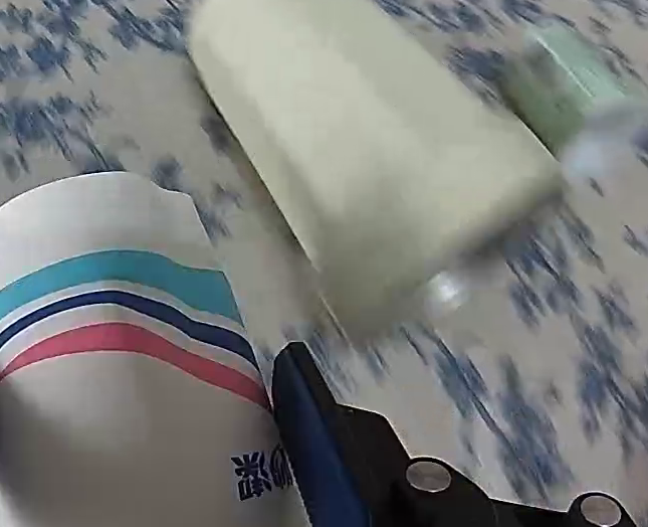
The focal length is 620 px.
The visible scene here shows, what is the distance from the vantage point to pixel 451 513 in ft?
0.269

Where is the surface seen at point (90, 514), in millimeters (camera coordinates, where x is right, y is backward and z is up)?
(-34, -88, -41)

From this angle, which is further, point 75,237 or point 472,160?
point 472,160

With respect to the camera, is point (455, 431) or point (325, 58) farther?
point (455, 431)

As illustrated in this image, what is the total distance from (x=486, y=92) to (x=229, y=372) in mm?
254

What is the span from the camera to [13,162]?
22.0 centimetres

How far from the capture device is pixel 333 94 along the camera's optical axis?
0.609 ft

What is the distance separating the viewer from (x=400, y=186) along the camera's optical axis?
17.1cm

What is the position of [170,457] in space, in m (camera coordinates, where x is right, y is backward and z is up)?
(-0.023, -0.094, -0.031)

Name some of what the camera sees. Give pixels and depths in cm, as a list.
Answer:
- cream tumbler (366, 142): 17.8 cm
- white paper cup (135, 422): 9.3 cm

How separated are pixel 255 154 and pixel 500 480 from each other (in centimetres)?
15.9

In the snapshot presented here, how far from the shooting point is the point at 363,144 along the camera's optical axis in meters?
0.178

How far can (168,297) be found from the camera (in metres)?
0.107

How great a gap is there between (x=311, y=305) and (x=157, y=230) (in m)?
0.124

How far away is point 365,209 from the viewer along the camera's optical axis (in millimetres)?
177

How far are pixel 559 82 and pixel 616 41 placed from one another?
161mm

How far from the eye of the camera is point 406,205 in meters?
0.169

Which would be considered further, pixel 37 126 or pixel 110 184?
pixel 37 126
